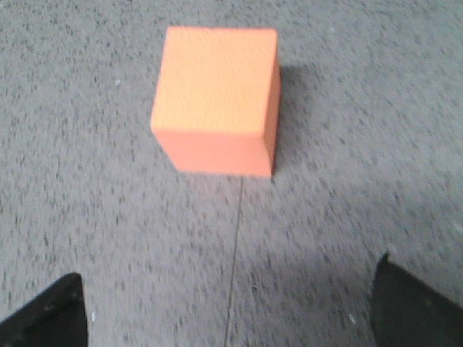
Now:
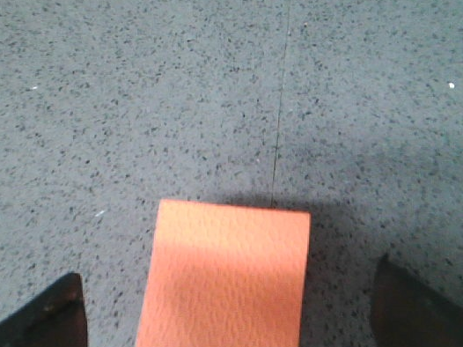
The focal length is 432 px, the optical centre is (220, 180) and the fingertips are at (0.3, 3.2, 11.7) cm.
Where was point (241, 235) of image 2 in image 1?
[227, 47]
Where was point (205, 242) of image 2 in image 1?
[200, 52]
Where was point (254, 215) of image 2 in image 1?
[237, 33]
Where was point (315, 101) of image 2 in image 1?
out of view
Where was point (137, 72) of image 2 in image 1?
out of view
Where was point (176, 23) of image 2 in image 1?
out of view
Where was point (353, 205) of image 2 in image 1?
[318, 67]
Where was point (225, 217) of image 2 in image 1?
[215, 35]
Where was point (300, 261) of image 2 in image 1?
[269, 61]
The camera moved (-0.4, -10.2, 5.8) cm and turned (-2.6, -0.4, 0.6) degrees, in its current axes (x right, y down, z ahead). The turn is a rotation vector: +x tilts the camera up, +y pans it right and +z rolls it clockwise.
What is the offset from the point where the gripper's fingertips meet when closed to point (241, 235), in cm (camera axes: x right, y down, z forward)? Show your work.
Same point in image 1: (227, 47)
Lens distortion: small
With the camera's turn undone = (227, 47) rotated by (2.6, 0.4, -0.6) degrees = (229, 25)
Parallax in y = 25 - 235 = -210 px
Pixels from centre = 25 - 180 = -155 px
Depth = (focal length * move down - pixels from centre * move ahead) / parallax = (432 * (-10.2) - (-155) * 5.8) / (-210) = (-4406.4 - (-899)) / (-210) = -3507.4 / (-210) = 16.7 cm
Right of the camera = (x - centre x) * depth / focal length = (241 - 220) * 16.7 / 432 = 0.8 cm
Down from the camera = (y - centre y) * depth / focal length = (235 - 180) * 16.7 / 432 = 2.1 cm
Offset = (right, down, depth) - fingertips = (0.8, 2.1, 16.7) - (0.3, 3.2, 11.7) = (0.5, -1.1, 5.0) cm
Between the fingers? no
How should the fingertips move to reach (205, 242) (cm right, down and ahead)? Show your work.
Same point in image 1: (200, 52)
Lens distortion: small
With the camera's turn undone = (200, 52) rotated by (2.6, 0.4, -0.6) degrees = (201, 31)
Parallax in y = 31 - 242 = -211 px
Pixels from centre = 31 - 180 = -149 px
Depth = (focal length * move down - pixels from centre * move ahead) / parallax = (432 * (-10.2) - (-149) * 5.8) / (-211) = (-4406.4 - (-864.2)) / (-211) = -3542.2 / (-211) = 16.8 cm
Right of the camera = (x - centre x) * depth / focal length = (205 - 220) * 16.8 / 432 = -0.6 cm
Down from the camera = (y - centre y) * depth / focal length = (242 - 180) * 16.8 / 432 = 2.4 cm
Offset = (right, down, depth) - fingertips = (-0.6, 2.4, 16.8) - (0.3, 3.2, 11.7) = (-0.9, -0.8, 5.1) cm
Between the fingers? no
